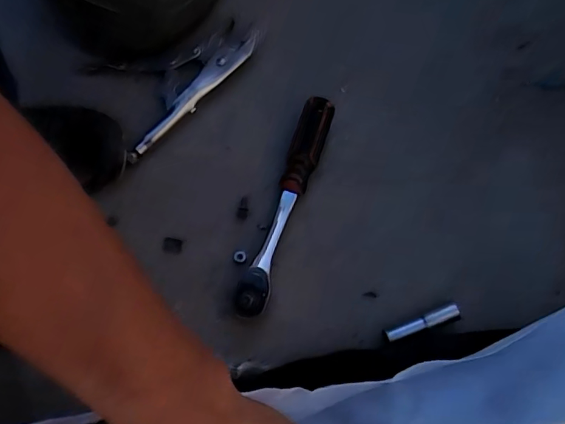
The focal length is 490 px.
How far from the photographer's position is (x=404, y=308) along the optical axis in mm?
499

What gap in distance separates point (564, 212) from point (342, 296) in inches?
10.08

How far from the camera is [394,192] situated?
53.0 centimetres

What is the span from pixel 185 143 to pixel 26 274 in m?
0.37

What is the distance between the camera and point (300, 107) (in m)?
0.56

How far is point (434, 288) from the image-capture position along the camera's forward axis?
19.82 inches

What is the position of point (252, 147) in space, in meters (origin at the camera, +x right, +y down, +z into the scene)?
(-0.034, -0.074, 0.557)

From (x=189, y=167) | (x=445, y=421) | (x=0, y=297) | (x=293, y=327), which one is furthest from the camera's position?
(x=189, y=167)

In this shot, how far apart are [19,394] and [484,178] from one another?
53.5cm

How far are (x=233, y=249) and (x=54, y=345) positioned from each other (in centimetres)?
32.1

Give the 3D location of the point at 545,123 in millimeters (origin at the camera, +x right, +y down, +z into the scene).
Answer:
(303, -103, 560)

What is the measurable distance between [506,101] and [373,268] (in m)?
0.26

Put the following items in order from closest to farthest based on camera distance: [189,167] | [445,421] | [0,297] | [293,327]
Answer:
[0,297] → [445,421] → [293,327] → [189,167]

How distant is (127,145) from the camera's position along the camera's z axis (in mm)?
534

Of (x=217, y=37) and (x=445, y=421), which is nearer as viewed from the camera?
(x=445, y=421)

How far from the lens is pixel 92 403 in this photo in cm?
21.5

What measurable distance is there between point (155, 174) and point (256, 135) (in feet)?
0.40

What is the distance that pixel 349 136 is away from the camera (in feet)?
1.76

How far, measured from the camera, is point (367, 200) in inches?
20.77

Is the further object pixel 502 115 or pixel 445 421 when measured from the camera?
pixel 502 115

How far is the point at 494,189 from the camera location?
533 millimetres

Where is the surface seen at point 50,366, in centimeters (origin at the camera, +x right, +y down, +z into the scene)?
(-10.1, 6.7, 21.2)

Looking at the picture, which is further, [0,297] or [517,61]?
[517,61]
